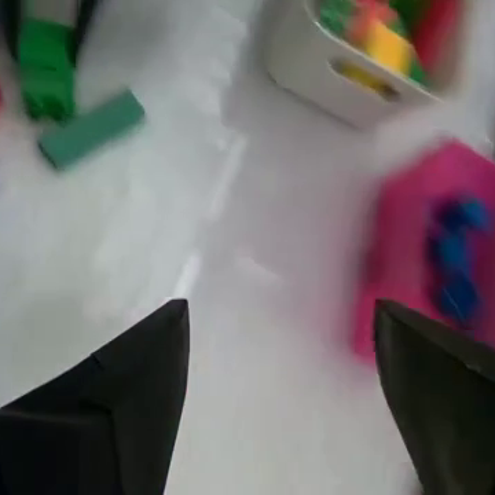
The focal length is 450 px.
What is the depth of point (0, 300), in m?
0.274
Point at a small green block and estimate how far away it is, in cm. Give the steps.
Pixel: (102, 124)
Opposite edges: (45, 155), (140, 105)
Span in pixels = sqrt((140 - 45)^2 + (155 - 105)^2) = 107 px
True span ≈ 7.3 cm
Depth = focal length * true span / span in pixels = 450 * 7.3 / 107 = 30.7 cm
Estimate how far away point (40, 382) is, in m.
0.276
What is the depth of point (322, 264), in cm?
36.5
